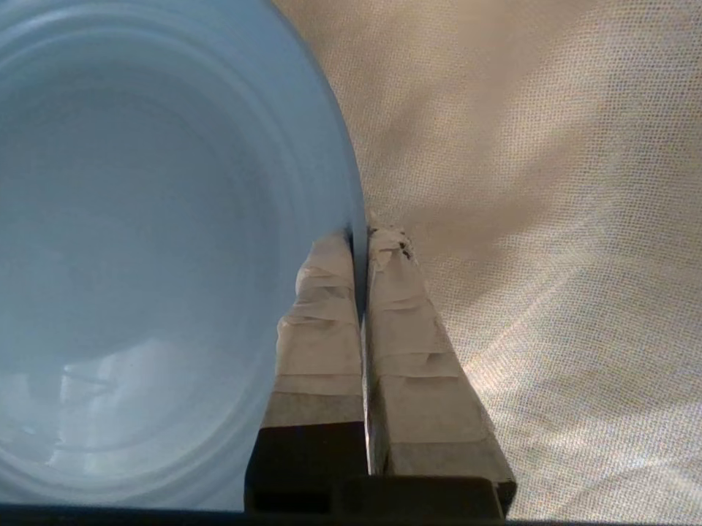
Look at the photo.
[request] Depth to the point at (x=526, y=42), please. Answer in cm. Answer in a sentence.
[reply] The point at (x=526, y=42) appears at a camera distance of 11.6 cm.
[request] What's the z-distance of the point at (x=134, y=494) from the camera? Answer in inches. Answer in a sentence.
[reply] The point at (x=134, y=494) has a depth from the camera of 6.1 in.
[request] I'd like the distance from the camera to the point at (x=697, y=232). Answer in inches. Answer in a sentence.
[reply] The point at (x=697, y=232) appears at a camera distance of 4.1 in.
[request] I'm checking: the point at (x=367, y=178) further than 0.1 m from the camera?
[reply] yes
